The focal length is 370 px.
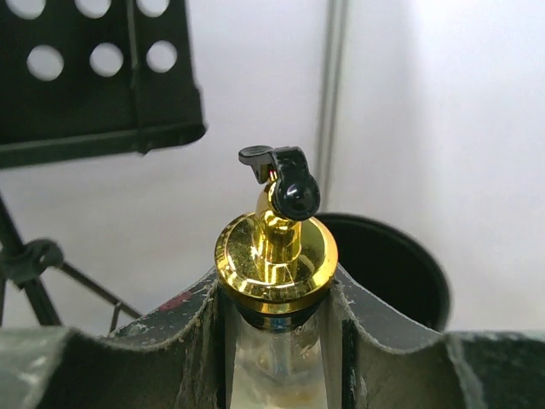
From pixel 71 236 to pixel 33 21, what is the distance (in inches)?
14.84

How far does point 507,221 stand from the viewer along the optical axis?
1.756 ft

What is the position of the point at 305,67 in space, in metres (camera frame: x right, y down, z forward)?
(0.061, -0.253, 0.680)

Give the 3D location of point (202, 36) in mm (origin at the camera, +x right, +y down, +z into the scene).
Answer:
(-103, -248, 549)

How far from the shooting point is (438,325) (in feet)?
1.18

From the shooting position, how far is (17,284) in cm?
37.8

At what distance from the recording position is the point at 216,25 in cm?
55.4

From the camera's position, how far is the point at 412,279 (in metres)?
0.46

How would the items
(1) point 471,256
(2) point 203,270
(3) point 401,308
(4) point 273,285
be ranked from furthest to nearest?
(2) point 203,270 → (1) point 471,256 → (3) point 401,308 → (4) point 273,285

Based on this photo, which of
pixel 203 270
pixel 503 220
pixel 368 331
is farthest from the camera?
pixel 203 270

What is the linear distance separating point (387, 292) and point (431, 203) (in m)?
0.22

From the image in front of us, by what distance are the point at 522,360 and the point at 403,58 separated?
64.8cm

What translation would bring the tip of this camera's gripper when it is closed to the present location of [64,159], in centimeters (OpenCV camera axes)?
(-16.6, -5.7, 14.6)

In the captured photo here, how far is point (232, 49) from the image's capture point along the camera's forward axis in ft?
1.92

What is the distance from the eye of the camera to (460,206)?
591 mm

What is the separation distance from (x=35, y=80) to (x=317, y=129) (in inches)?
22.04

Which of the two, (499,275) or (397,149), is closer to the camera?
(499,275)

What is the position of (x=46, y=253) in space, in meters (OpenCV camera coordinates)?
(-0.237, 0.052, 0.395)

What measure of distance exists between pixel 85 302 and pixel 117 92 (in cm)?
46.1

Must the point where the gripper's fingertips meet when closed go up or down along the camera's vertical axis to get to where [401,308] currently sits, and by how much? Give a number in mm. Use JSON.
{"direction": "down", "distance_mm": 116}

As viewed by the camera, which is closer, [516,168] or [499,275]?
[516,168]

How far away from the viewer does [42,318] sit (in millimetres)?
394

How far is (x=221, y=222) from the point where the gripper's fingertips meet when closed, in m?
0.59

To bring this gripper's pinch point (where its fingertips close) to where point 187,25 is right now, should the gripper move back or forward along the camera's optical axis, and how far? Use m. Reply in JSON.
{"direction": "forward", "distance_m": 0.161}

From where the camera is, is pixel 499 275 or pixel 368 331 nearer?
pixel 368 331

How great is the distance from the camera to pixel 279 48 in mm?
633

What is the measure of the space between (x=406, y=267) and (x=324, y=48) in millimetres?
437
